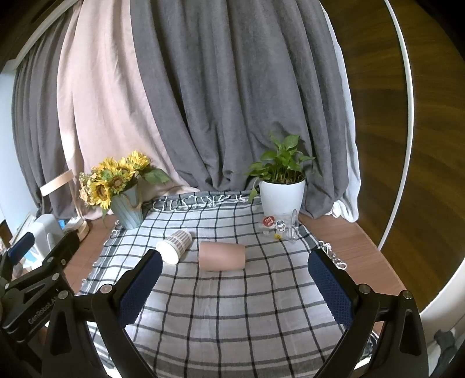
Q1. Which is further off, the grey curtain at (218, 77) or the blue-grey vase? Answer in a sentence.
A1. Of the grey curtain at (218, 77) and the blue-grey vase, the more distant from the viewpoint is the blue-grey vase.

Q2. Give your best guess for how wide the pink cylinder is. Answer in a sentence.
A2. To grasp the pink cylinder, the gripper must open about 6.5 cm.

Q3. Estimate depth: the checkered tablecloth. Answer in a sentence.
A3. From the lens, the checkered tablecloth is about 28.7 cm away.

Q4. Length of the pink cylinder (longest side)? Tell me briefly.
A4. At its longest, the pink cylinder measures roughly 10.4 cm.

